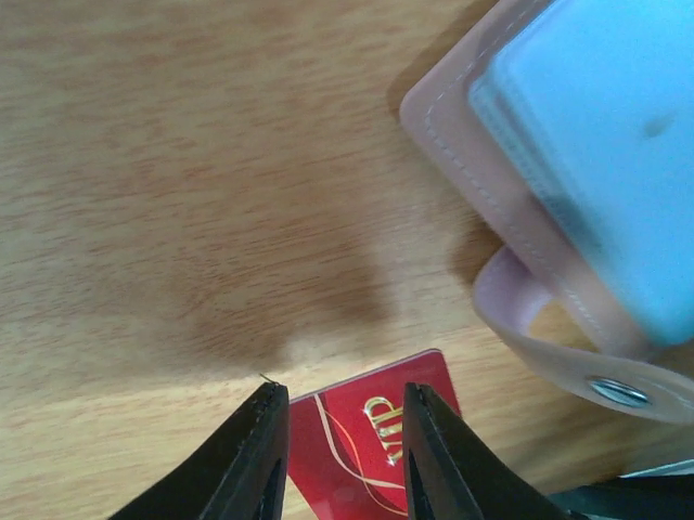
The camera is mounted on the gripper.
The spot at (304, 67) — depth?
The camera is 75 mm from the spot at (304, 67).
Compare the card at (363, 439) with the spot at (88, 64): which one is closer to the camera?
The spot at (88, 64), by the look of it.
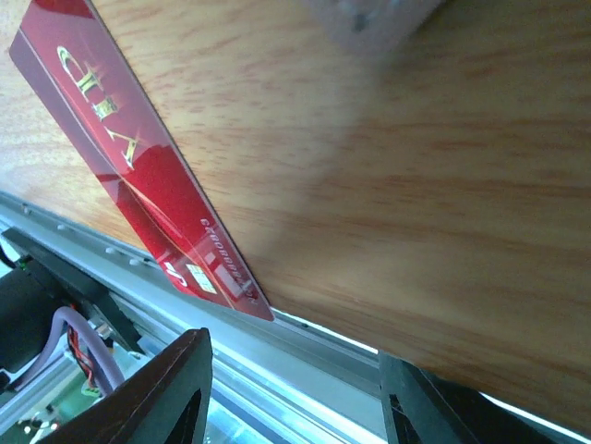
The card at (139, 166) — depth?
The camera is 89 mm from the card at (139, 166).
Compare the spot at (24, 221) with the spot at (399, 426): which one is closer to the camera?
The spot at (399, 426), by the look of it.
